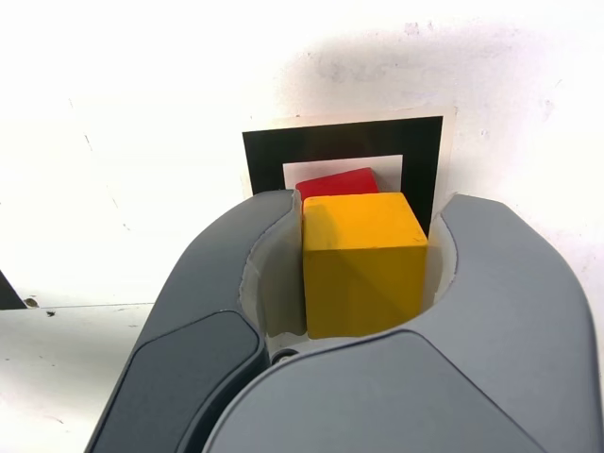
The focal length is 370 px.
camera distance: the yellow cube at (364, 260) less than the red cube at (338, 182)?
yes
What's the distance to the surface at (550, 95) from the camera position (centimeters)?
16.9 cm
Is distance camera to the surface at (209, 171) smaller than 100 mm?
no
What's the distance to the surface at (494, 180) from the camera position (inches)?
7.6 in
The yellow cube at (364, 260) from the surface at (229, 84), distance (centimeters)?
10.8 cm
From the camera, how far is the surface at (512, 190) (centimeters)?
19.5 cm
